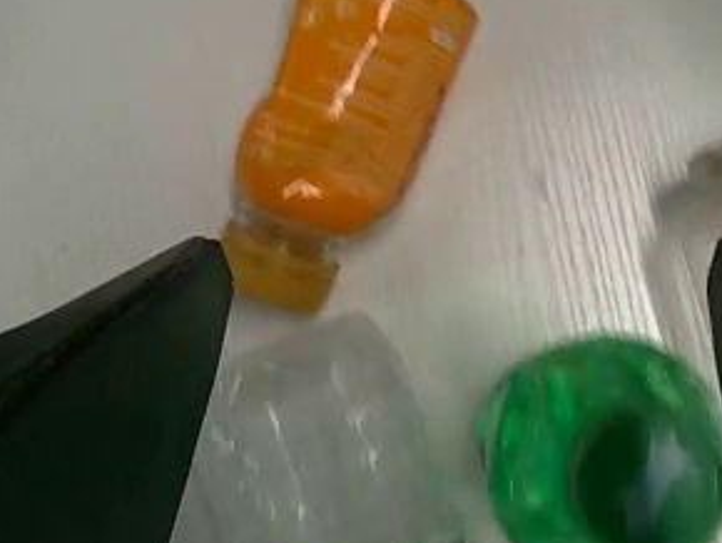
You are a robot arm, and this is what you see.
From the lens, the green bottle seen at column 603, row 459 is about 19 cm away.
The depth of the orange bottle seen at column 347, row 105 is 31 cm.
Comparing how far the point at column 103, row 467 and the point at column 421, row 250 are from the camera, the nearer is the point at column 103, row 467.
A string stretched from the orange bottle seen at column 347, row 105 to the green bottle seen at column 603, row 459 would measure 16 cm.
